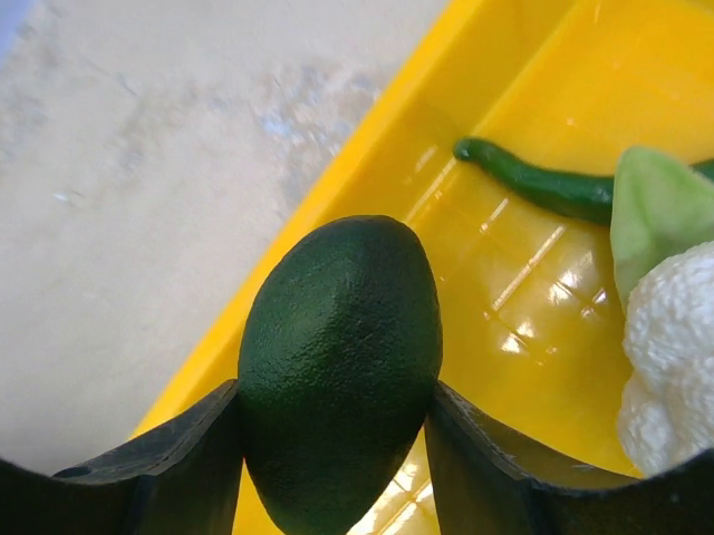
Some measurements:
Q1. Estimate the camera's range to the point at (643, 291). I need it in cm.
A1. roughly 13.9 cm

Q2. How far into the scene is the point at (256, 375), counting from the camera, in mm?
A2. roughly 119 mm

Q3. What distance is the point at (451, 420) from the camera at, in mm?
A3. roughly 113 mm

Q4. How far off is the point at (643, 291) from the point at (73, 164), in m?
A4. roughly 0.340 m

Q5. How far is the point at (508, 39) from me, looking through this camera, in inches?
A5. roughly 7.7 in

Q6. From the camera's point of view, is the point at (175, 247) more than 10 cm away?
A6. yes

